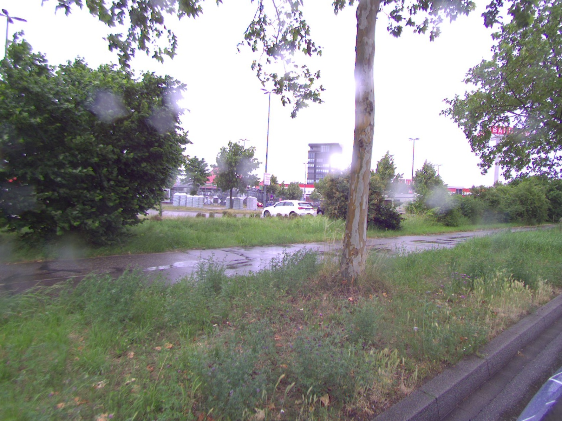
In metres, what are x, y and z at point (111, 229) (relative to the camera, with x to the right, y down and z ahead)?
(-4.67, 0.50, 9.58)

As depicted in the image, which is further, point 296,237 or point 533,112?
point 533,112

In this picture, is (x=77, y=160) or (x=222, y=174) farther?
(x=222, y=174)

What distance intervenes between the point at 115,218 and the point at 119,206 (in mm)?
319

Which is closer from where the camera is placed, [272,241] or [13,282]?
[13,282]

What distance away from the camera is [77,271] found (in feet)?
21.8

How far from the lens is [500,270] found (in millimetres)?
6846

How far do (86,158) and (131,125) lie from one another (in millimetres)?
1238

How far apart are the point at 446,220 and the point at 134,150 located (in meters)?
20.9

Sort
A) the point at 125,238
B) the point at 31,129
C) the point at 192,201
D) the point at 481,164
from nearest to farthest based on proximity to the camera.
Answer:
the point at 31,129 → the point at 125,238 → the point at 481,164 → the point at 192,201

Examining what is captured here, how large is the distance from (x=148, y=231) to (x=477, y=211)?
24.0 meters

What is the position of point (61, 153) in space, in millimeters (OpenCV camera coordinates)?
(-5104, -1287, 8105)

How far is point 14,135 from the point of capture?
7407mm

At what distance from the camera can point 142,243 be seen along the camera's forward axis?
9.56 meters

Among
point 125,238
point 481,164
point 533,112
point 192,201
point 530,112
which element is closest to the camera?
point 125,238

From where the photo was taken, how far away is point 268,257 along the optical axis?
892 cm

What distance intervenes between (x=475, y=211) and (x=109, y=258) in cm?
2596

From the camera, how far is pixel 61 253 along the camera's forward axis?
8111 mm

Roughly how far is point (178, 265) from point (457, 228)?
62.3 feet

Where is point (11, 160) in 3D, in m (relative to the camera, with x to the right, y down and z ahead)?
(-6.61, -1.19, 8.52)

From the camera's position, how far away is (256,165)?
36.6 meters

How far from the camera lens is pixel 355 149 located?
16.4 feet

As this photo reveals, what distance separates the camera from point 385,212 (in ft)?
60.3
